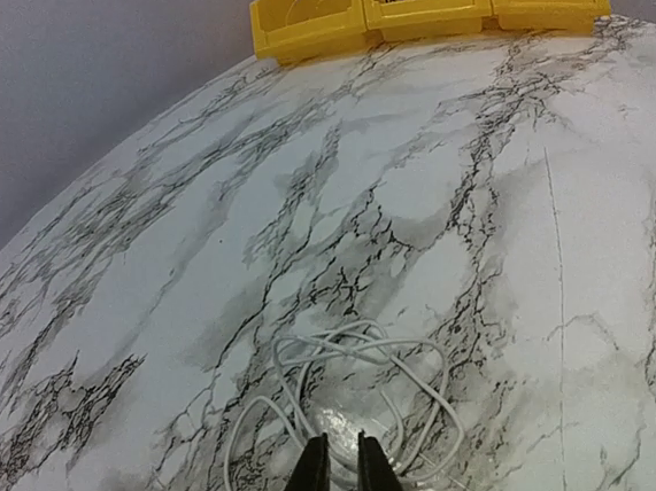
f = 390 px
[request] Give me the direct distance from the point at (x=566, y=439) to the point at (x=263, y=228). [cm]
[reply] That's roughly 17.5 centimeters.
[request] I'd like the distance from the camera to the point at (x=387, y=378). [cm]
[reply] Close to 13.4 centimeters.
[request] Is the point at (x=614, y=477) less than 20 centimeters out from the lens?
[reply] Yes.
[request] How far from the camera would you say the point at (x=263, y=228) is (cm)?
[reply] About 21.2 centimeters from the camera.
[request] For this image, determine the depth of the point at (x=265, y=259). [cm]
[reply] 19.4 centimeters, roughly.
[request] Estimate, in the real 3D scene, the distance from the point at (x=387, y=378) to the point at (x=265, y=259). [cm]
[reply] roughly 9.0 centimeters
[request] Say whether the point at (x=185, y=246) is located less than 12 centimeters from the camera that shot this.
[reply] No.
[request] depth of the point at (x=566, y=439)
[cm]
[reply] 9.7 centimeters or so.
